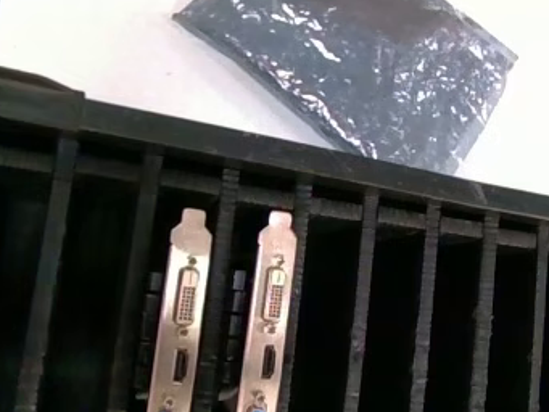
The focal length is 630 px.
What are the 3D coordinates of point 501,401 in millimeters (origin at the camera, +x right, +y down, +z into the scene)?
(138, 119, 370)

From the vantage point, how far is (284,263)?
30.7 cm

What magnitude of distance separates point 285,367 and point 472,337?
119 millimetres

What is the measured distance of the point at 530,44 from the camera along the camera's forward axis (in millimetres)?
540

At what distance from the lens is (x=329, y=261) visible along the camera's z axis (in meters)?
0.373

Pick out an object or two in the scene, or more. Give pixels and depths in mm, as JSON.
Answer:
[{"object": "graphics card", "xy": [260, 350], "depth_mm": 298}]

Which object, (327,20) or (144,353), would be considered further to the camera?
(327,20)

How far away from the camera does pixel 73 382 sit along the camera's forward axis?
37.8 cm

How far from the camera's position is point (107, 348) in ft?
1.007

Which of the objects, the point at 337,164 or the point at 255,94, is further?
the point at 255,94

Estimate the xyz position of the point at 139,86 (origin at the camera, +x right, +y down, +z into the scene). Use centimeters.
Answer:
(-9.1, -8.2, 44.1)

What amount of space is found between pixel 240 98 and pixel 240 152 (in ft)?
0.549

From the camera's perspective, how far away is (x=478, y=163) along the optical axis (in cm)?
50.7

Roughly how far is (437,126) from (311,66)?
110 millimetres

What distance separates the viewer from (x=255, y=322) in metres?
0.299

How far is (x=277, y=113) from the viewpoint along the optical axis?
46.5 centimetres

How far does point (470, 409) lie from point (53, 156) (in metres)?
0.257

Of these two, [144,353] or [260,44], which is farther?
[260,44]
